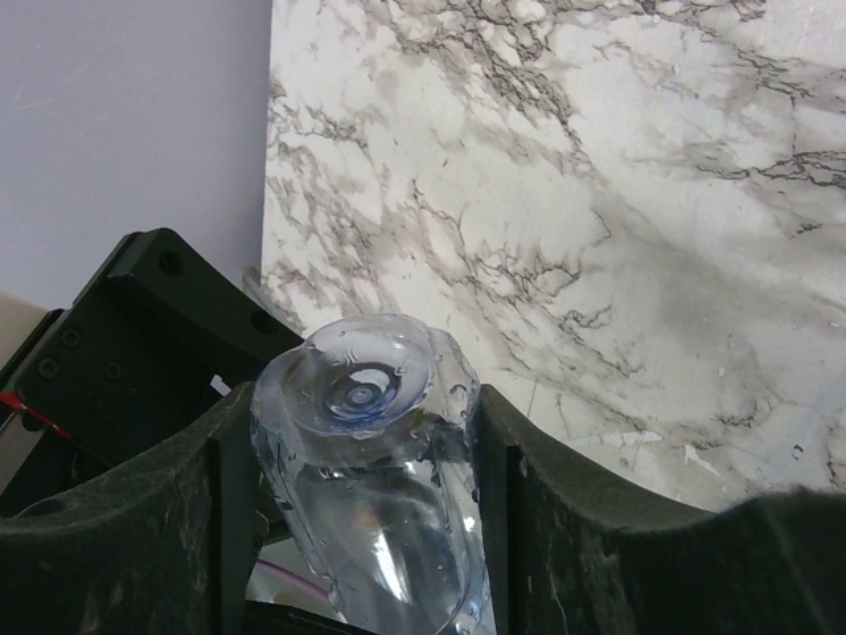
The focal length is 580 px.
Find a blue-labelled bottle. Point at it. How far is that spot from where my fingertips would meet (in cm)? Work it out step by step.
Where the fingertips would meet: at (367, 392), depth ≈ 14.9 cm
Blue-labelled bottle: at (368, 396), depth ≈ 12.9 cm
Forward = object depth - fingertip depth = 12.9 - 14.9 = -2.0 cm
Right of the fingertips ≈ 0.1 cm
Down from the fingertips ≈ -0.2 cm
Straight-line distance = √(forward² + right² + down²) = √((-2.0)² + 0.1² + (-0.2)²) = 2.0 cm
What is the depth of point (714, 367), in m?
0.25
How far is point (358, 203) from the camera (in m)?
0.46
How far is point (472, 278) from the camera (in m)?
0.36
